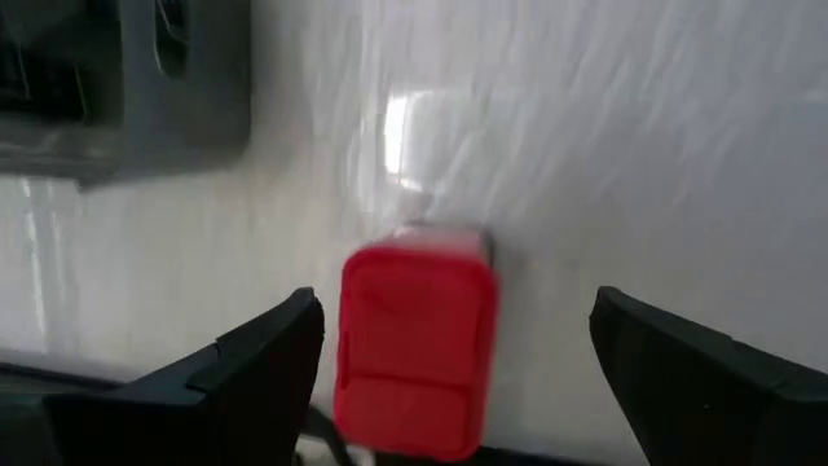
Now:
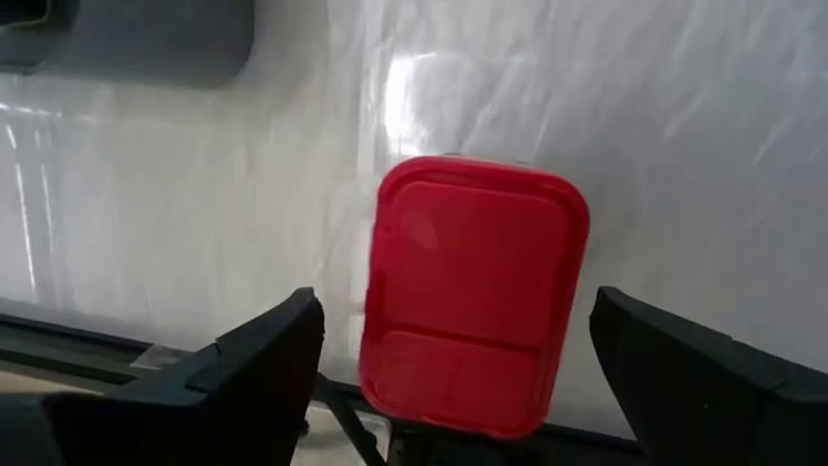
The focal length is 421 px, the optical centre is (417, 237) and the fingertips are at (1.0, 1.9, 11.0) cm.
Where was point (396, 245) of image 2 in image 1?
[357, 311]
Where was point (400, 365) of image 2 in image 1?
[363, 404]
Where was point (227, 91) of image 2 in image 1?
[233, 168]
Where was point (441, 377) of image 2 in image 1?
[392, 415]
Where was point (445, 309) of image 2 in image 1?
[394, 361]
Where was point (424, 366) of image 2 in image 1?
[382, 404]
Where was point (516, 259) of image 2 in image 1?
[444, 322]
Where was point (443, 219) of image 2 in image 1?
[390, 292]
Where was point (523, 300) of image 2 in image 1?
[451, 353]
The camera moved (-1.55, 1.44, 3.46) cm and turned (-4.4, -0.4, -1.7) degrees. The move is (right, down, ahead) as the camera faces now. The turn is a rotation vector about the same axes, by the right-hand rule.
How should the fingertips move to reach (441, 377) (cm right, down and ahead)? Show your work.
Same point in image 1: (392, 415)
Lens distortion: small
Without the rotation = (392, 415) rotated by (4.4, 0.4, 1.7) degrees = (391, 377)
Shift in x = 391 - 441 = -50 px
Pixels from centre = 391 - 417 = -26 px
Depth = (focal length * move right - pixels from centre * move ahead) / shift = (421 * (-1.55) - (-26) * 3.46) / (-50) = (-652.55 - (-89.96)) / (-50) = -562.59 / (-50) = 11.3 cm
Right of the camera = (x - centre x) * depth / focal length = (441 - 417) * 11.3 / 421 = 0.6 cm
Down from the camera = (y - centre y) * depth / focal length = (377 - 237) * 11.3 / 421 = 3.8 cm
From the fingertips = (right, down, depth) - fingertips = (0.6, 3.8, 11.3) - (1.0, 1.9, 11.0) = (-0.4, 1.9, 0.3) cm
Would closing now pinch that exact spot? no
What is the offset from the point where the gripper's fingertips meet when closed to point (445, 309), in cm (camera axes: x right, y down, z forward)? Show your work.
Same point in image 1: (394, 361)
Lens distortion: small
Without the rotation = (394, 361) rotated by (4.4, 0.4, 1.7) degrees = (394, 326)
Shift in x = 394 - 445 = -51 px
Pixels from centre = 394 - 417 = -23 px
Depth = (focal length * move right - pixels from centre * move ahead) / shift = (421 * (-1.55) - (-23) * 3.46) / (-51) = (-652.55 - (-79.58)) / (-51) = -572.97 / (-51) = 11.2 cm
Right of the camera = (x - centre x) * depth / focal length = (445 - 417) * 11.2 / 421 = 0.7 cm
Down from the camera = (y - centre y) * depth / focal length = (309 - 237) * 11.2 / 421 = 1.9 cm
From the fingertips = (right, down, depth) - fingertips = (0.7, 1.9, 11.2) - (1.0, 1.9, 11.0) = (-0.3, 0.0, 0.2) cm
Would closing now pinch that exact spot? yes
